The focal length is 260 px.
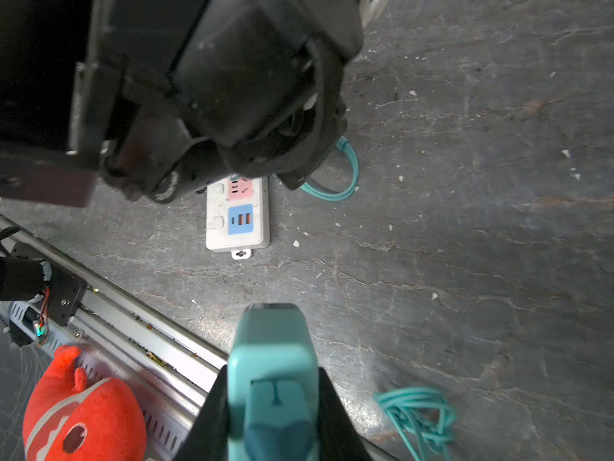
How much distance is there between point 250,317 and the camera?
92 mm

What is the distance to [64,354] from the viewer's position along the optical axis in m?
0.324

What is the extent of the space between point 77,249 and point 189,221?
0.220 metres

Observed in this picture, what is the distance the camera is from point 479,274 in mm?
284

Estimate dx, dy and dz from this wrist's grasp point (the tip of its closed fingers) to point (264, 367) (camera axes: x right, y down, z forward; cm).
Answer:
(0.1, -1.4, -2.2)

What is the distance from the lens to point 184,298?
33.7 centimetres

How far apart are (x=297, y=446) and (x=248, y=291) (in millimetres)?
273

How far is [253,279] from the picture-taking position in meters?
0.325

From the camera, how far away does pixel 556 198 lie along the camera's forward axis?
28.8 cm

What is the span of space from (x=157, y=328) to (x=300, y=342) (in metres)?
0.348

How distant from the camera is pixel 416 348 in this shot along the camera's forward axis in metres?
0.280

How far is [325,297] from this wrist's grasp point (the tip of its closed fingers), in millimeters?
215

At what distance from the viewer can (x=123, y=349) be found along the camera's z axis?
1.107 ft

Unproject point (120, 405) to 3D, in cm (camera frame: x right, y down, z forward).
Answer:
(-21.0, 18.4, 26.5)

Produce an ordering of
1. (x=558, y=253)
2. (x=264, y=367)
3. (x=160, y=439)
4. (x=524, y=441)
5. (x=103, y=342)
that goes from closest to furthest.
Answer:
1. (x=264, y=367)
2. (x=524, y=441)
3. (x=558, y=253)
4. (x=160, y=439)
5. (x=103, y=342)

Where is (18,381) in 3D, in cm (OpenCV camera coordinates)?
(-46.1, 22.7, 35.7)

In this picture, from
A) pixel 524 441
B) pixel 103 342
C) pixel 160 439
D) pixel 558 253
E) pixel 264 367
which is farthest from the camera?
pixel 103 342

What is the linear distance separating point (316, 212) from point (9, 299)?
474mm

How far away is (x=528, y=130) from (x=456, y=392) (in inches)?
10.36

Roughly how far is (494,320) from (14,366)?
26.69 inches

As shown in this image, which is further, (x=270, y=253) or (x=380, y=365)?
(x=270, y=253)

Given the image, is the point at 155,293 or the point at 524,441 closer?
the point at 524,441

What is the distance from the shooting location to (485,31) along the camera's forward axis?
33.7cm

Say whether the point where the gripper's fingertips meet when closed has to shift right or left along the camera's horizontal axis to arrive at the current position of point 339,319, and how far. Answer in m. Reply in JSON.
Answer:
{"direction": "right", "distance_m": 0.047}

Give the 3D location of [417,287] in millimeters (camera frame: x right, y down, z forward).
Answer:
(115, 57, 292)

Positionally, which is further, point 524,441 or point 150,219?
point 150,219

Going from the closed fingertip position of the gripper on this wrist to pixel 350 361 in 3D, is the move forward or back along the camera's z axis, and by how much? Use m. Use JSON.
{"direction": "forward", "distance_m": 0.194}
